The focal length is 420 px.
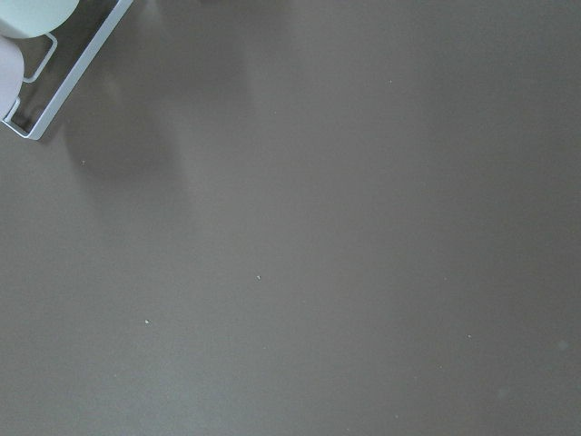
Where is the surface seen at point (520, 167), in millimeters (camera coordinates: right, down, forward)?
(191, -44, 351)

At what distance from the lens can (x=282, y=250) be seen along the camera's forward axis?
367 millimetres

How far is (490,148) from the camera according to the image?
13.82 inches

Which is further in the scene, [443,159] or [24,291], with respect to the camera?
[24,291]

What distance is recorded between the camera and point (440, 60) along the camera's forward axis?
34.9cm

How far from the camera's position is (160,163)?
1.211 feet

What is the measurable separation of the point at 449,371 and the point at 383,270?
105 mm

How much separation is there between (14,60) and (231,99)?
0.157m

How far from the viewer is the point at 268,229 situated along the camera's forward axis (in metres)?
0.367

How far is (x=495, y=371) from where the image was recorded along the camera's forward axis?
0.362m

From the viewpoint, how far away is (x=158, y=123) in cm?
36.7

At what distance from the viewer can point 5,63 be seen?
0.272 meters

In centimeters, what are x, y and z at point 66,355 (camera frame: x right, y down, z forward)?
(-20.5, 12.4, 38.5)

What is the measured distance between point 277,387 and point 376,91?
0.270m

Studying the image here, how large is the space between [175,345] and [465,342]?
0.253 metres

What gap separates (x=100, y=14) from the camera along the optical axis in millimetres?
362

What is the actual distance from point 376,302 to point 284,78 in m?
0.207

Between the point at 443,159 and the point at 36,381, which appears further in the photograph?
the point at 36,381

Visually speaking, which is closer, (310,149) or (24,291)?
(310,149)

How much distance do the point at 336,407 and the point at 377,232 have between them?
15.9 centimetres

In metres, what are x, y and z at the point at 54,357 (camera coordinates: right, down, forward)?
(-0.217, 0.126, 0.386)
